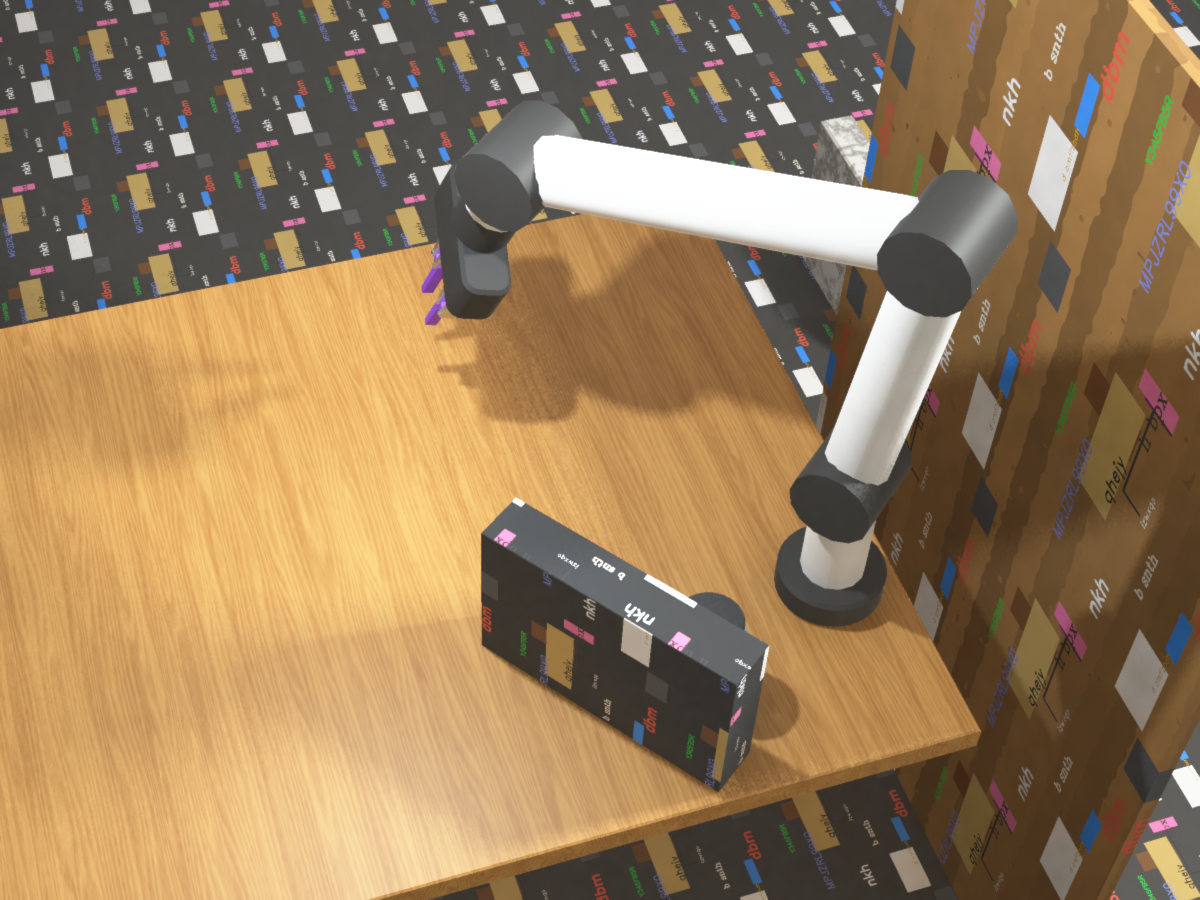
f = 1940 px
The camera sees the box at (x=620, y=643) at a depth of 1.76 m.
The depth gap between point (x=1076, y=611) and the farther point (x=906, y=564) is 0.45 m.
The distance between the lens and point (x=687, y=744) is 1.80 m.
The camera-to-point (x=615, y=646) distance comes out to 1.77 m.
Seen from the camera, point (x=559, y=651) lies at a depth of 1.84 m.
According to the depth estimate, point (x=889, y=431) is 1.75 m from the camera.
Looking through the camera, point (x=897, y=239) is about 1.57 m away.
